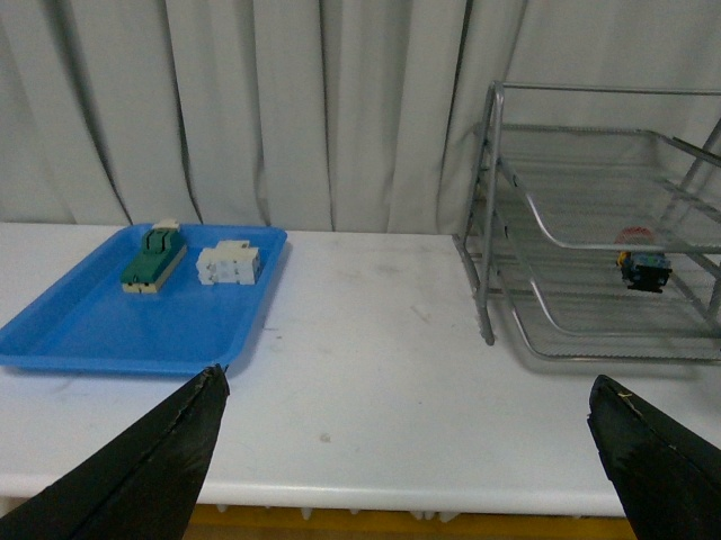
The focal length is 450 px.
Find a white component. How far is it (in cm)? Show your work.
Location: (229, 264)
Edges: (197, 261), (259, 263)
Size in the image = √((259 − 197)² + (263 − 261)²) = 62 px
Real size ≈ 8.0 cm
Distance from the camera = focal length × real size / size in the image = 450 × 8.0 / 62 = 58.1 cm
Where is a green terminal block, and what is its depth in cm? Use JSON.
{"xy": [152, 262], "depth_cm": 59.9}
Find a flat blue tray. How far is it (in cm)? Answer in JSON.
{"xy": [112, 326], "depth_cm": 53.1}
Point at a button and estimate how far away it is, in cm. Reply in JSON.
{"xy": [643, 271], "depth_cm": 52.2}
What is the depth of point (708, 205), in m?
0.52
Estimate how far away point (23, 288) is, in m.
0.59
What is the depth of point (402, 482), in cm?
36.6
